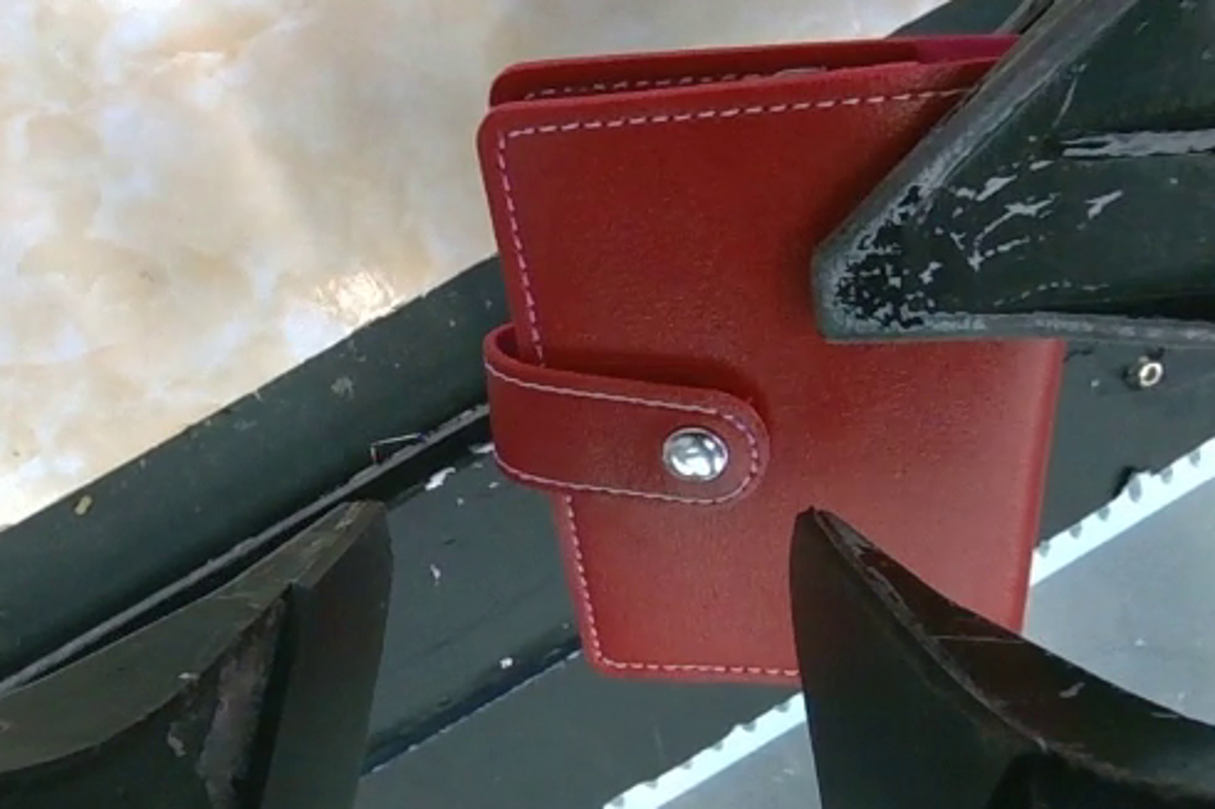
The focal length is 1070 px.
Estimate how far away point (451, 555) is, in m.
0.259
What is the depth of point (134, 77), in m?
0.201
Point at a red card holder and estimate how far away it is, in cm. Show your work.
Location: (684, 164)
Edge pixels: (489, 380), (1057, 346)
Span in the image = √((1057 - 489)² + (380 - 346)²) = 569 px
True span ≈ 8.0 cm
Depth = focal length · true span / span in the image = 1070 · 8.0 / 569 = 15.0 cm
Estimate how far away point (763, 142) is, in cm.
13.7
